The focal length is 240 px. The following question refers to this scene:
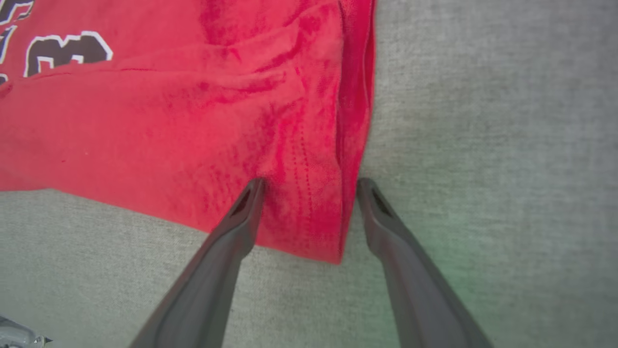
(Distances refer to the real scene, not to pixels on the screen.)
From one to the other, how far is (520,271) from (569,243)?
19 millimetres

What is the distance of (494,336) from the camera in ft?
0.290

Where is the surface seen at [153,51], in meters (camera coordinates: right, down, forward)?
(-0.076, -0.058, 0.113)

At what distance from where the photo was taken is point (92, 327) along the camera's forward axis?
0.479ft

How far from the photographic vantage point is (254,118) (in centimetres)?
10.0

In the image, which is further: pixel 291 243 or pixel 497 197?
pixel 291 243

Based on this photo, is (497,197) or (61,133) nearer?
(497,197)

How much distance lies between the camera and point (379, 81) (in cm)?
9.1

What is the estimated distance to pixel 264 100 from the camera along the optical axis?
99mm

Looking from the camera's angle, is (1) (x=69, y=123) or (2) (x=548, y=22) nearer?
(2) (x=548, y=22)

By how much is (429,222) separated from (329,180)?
42 millimetres

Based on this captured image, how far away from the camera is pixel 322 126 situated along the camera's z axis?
0.307ft

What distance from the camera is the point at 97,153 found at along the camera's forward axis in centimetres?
12.6

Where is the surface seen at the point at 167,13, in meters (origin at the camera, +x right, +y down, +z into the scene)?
(-0.068, -0.076, 0.110)

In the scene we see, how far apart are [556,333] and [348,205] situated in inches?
3.68

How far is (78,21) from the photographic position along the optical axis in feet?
0.424

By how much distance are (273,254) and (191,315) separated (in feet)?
0.178

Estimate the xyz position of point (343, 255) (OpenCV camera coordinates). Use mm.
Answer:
(15, 36, 100)

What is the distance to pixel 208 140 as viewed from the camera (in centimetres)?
10.8

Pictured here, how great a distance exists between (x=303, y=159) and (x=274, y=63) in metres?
0.042

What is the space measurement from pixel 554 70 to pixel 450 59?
35mm
